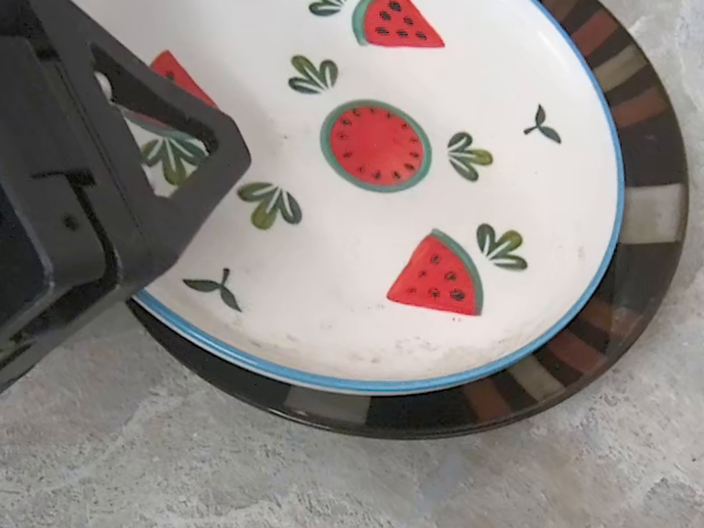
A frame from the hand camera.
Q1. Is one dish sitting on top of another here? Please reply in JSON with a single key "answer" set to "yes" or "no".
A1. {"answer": "yes"}

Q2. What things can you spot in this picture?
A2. A white plate painted with watermelons, a larger dark plate beneath it, a black gripper part and a mottled grey surface.

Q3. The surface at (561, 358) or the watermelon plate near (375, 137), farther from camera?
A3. watermelon plate near (375, 137)

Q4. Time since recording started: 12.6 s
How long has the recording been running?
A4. 12.6 seconds

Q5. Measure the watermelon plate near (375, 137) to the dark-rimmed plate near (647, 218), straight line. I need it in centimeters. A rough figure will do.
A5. 11

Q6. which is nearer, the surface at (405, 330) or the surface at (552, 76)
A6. surface at (405, 330)

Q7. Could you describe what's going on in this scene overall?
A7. A white plate with a blue edge and painted fruit and leaves is stacked on a larger dark plate with coloured blocks around its rim. They rest on a mottled grey surface. A black gripper part reaches in from the left, over the edge of the plates.

